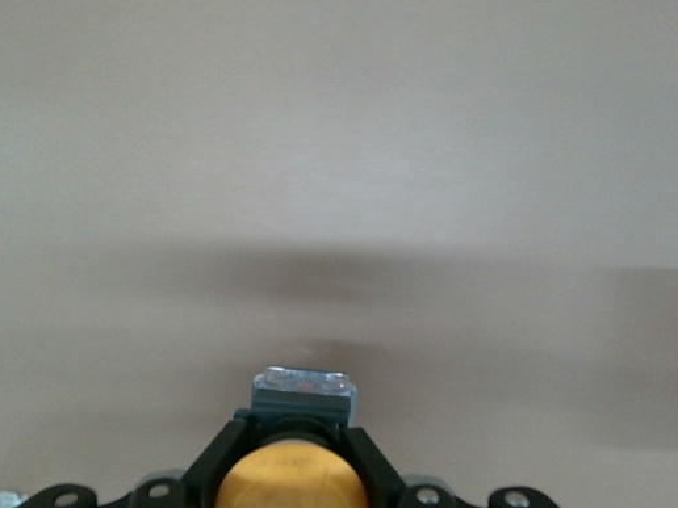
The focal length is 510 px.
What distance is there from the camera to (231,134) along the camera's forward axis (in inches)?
11.76

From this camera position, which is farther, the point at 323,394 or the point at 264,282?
the point at 264,282

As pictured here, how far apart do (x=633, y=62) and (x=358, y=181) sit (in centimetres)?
17.3

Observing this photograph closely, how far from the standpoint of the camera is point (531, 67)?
29.6cm

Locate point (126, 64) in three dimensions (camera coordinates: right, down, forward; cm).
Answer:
(-12.4, -11.0, 29.7)

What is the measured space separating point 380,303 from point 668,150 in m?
0.191

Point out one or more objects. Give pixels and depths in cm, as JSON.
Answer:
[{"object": "orange-yellow button", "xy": [289, 504], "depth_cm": 11.4}]

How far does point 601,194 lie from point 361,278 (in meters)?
0.149

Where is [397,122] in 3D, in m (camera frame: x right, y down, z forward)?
(0.034, -0.076, 0.298)

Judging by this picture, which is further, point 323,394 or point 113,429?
point 113,429

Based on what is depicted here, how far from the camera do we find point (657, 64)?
0.971 ft

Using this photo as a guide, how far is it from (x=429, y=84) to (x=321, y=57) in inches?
2.53

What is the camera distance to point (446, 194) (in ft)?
0.987

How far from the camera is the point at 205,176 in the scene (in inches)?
11.82

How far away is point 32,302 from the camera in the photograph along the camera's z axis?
1.000ft

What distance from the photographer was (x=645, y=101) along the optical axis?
297 mm

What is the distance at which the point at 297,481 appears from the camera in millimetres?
117

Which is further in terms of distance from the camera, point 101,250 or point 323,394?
point 101,250
